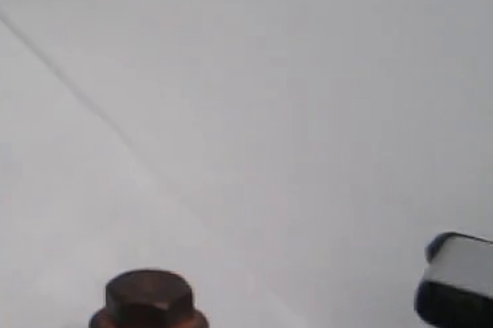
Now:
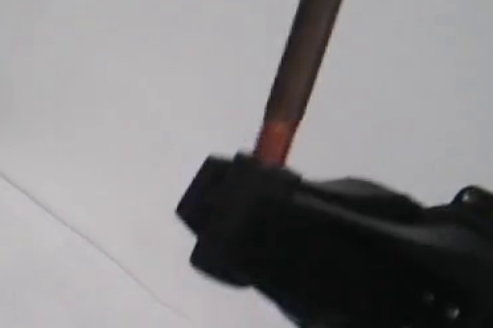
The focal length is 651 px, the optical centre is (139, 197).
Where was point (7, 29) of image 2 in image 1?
out of view
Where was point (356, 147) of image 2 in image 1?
[405, 53]
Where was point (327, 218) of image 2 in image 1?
moved
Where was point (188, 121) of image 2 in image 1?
[228, 4]
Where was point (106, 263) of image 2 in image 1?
[122, 147]
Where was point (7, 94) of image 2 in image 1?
out of view
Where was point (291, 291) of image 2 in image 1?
moved
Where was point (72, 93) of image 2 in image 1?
out of view
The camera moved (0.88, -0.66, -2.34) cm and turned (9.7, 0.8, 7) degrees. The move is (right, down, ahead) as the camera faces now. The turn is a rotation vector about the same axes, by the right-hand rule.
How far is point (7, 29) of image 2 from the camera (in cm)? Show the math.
Same point in image 1: out of view, so can't triangulate
Depth by eye: about 72.6 cm
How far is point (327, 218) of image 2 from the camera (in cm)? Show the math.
Same point in image 1: it moved, so can't triangulate
Depth by eye: about 19.7 cm
